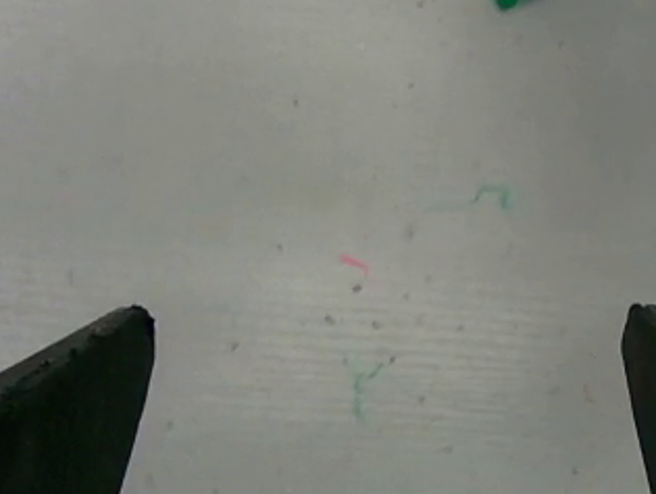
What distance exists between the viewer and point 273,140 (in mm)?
305

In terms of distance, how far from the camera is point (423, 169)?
1.025 feet

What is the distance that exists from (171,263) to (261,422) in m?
0.069

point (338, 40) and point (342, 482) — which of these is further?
point (342, 482)

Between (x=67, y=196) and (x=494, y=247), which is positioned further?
(x=494, y=247)

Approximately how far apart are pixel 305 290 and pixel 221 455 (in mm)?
69

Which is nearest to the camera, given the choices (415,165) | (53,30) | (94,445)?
(94,445)

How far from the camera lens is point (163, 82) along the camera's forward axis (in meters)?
0.298

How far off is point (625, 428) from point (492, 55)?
16.7 cm

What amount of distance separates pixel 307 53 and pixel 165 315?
0.109m

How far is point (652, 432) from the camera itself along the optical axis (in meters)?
0.128

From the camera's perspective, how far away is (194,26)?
0.971 feet

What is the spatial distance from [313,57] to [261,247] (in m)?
0.073

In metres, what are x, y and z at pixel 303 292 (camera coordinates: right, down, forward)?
(-0.009, 0.017, 0.313)

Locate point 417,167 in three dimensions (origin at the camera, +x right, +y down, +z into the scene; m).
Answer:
(0.035, -0.031, 0.312)

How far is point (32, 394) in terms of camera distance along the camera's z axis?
108mm

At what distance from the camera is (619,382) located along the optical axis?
1.095 feet

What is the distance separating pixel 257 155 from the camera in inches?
12.00

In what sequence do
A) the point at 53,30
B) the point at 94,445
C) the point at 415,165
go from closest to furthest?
the point at 94,445
the point at 53,30
the point at 415,165

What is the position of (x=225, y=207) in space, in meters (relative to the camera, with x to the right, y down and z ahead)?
(-0.036, -0.015, 0.306)

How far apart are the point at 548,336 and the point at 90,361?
239 millimetres

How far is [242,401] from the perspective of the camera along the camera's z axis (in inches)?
12.44

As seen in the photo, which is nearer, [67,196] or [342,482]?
[67,196]
